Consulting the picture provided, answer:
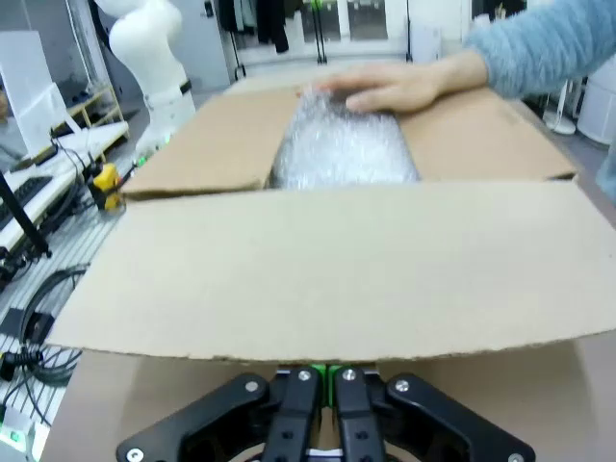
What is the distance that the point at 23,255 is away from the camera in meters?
0.52

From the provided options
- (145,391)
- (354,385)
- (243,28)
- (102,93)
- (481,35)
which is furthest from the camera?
(243,28)

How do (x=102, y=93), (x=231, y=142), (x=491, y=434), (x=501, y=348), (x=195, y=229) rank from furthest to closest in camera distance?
1. (x=102, y=93)
2. (x=231, y=142)
3. (x=195, y=229)
4. (x=501, y=348)
5. (x=491, y=434)

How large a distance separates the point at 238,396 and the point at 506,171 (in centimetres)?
22.3

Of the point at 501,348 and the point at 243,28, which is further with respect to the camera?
the point at 243,28

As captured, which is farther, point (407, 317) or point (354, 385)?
point (407, 317)

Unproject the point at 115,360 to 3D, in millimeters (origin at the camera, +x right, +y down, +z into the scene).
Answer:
(-171, 107, 256)

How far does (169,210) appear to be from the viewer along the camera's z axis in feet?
0.73

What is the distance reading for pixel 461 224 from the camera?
0.578 ft

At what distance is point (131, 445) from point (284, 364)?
73mm

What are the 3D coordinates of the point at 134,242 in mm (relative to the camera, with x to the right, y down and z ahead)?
(-112, 2, 202)

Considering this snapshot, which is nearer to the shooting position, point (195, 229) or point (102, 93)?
point (195, 229)

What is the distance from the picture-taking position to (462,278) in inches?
5.86

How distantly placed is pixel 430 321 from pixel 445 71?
1.009 ft

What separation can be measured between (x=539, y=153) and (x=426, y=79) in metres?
0.15

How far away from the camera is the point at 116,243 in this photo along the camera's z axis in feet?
0.67

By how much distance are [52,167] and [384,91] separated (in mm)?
1002

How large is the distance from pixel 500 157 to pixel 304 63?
4.05 metres

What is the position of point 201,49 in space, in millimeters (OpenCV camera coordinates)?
(-1249, -2211, 3448)

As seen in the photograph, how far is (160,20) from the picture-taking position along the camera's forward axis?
0.56 meters

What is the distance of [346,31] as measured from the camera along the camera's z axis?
3.48 meters

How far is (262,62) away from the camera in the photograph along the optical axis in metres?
3.73

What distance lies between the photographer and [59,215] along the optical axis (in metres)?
0.64
